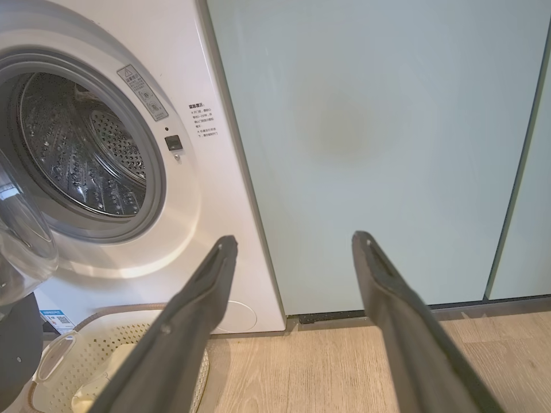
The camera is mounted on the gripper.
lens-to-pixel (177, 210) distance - 506mm
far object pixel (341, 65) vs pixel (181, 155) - pixel (181, 155)
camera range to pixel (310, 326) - 661mm
